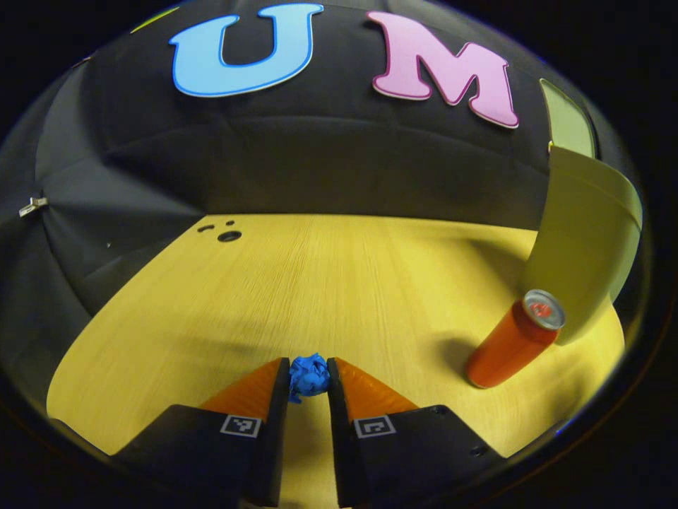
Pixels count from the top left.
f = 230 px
(1) Tell me if the table at x=310, y=283 is nearer to the camera than 15 centimetres.
Solution: No
(2) In terms of distance to the camera, which is greater: pixel x=307, y=212 or the blue crumpled paper at x=309, y=375? Tell me briefly.
Solution: Pixel x=307, y=212 lies farther out.
(3) Which one is closer up, pixel x=371, y=121 or pixel x=307, y=399? Tell me briefly.
Solution: pixel x=307, y=399
(4) Compute the norm of the vector from pixel x=445, y=215 to pixel x=307, y=212. Tell me briefly.
Solution: 34.3 centimetres or so.
